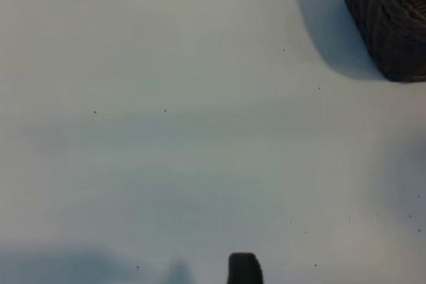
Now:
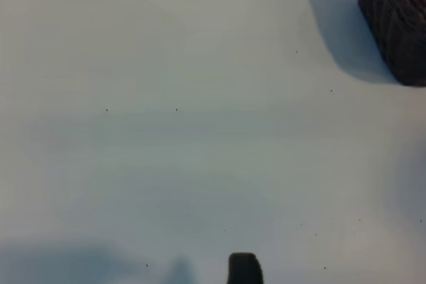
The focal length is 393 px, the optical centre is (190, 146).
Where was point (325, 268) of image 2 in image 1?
[320, 265]
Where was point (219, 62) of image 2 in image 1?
[209, 62]
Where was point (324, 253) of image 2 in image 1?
[319, 250]
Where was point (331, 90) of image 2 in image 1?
[320, 88]
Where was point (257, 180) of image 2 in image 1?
[251, 180]
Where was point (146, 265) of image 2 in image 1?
[143, 269]
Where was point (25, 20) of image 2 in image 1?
[11, 25]
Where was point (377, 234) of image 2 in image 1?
[370, 229]
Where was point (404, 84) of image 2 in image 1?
[391, 80]
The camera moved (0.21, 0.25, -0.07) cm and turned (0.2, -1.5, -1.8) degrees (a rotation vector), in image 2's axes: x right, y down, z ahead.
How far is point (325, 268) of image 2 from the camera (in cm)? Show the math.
In image 1: (320, 265)
Lens distortion: small
With the camera's turn undone = (320, 265) rotated by (-0.2, 1.5, 1.8) degrees = (328, 272)
Parallax in y = 272 - 268 = 4 px, too small to triangulate
Depth by eye ≈ 26.3 cm
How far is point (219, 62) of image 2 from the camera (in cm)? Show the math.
In image 1: (209, 62)
Lens distortion: small
With the camera's turn undone = (209, 62) rotated by (-0.2, 1.5, 1.8) degrees = (222, 64)
Parallax in x = 222 - 219 = 3 px, too small to triangulate
Depth by eye ≈ 34.6 cm
